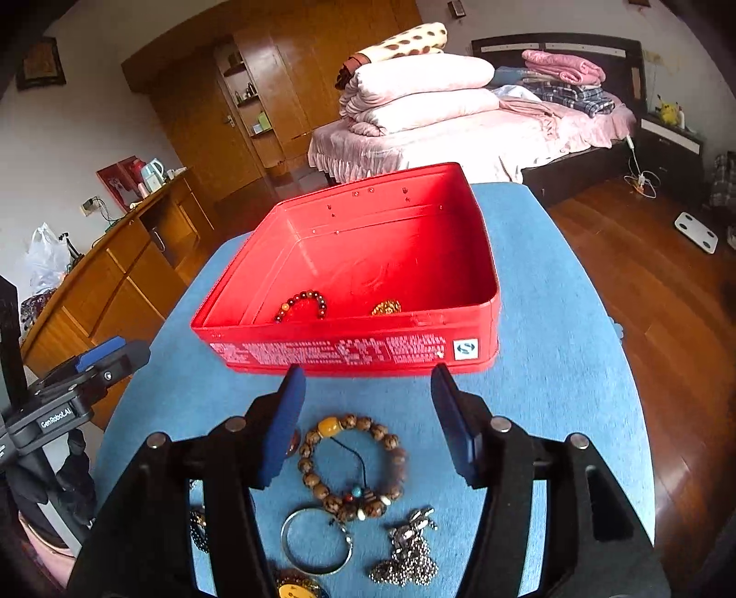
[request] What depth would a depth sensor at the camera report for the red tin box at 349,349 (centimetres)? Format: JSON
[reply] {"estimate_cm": 18.5}
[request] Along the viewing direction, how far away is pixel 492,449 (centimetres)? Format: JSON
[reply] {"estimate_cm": 6.7}
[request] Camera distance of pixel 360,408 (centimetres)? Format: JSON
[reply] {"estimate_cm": 19.3}
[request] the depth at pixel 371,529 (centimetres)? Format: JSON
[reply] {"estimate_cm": 12.8}
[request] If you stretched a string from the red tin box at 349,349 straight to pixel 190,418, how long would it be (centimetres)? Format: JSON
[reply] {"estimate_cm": 19.4}
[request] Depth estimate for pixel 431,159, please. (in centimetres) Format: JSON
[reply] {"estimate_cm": 83.0}
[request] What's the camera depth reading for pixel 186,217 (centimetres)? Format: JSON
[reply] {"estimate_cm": 161.8}
